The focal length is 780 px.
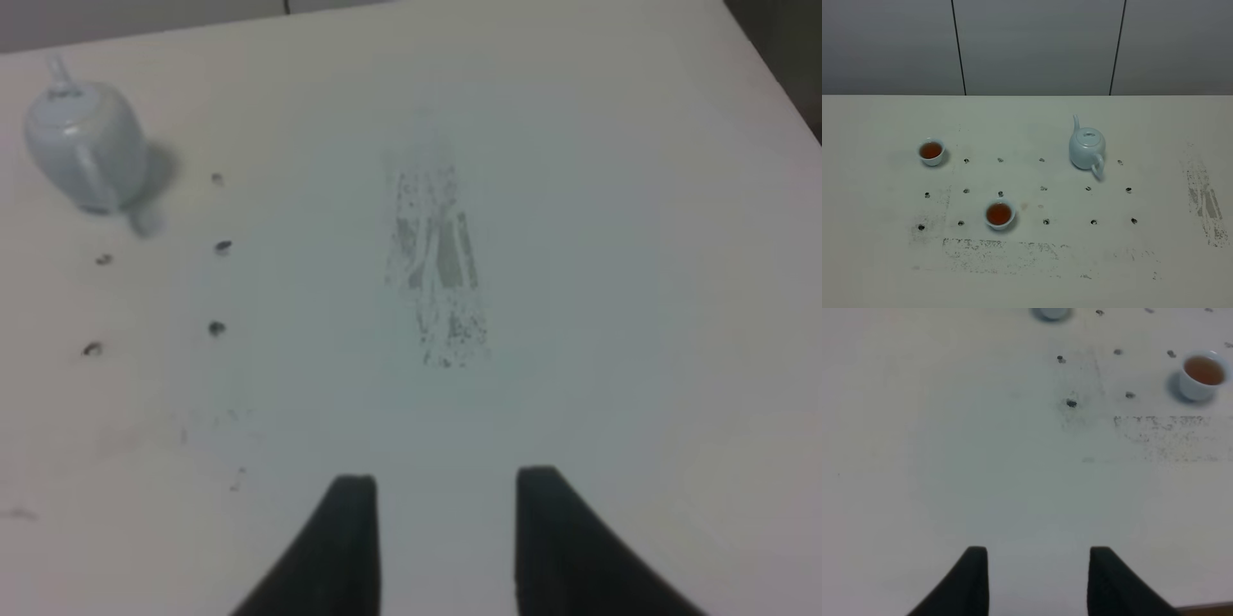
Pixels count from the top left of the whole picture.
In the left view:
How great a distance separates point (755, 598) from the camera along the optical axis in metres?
0.360

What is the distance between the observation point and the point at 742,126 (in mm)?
562

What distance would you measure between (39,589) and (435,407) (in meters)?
0.215

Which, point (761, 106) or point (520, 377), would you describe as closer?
point (520, 377)

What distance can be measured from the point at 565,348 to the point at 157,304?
25.0 centimetres

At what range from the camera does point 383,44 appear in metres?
0.648

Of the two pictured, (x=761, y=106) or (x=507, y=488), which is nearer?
(x=507, y=488)

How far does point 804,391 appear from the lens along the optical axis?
0.426m

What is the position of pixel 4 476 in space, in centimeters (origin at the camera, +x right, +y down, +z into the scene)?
(-21.7, 8.9, 41.9)

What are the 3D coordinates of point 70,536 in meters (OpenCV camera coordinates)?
(-0.172, 0.114, 0.396)

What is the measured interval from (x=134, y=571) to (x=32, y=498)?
0.074 m

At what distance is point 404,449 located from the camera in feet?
1.363

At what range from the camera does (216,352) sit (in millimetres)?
462

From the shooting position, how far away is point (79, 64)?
0.654m

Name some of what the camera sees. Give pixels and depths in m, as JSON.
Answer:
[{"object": "blue porcelain teapot", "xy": [87, 147], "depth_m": 0.497}]

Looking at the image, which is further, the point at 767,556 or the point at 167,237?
the point at 167,237

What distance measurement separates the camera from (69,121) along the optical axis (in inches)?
19.12

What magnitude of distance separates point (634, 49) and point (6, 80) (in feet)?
1.664
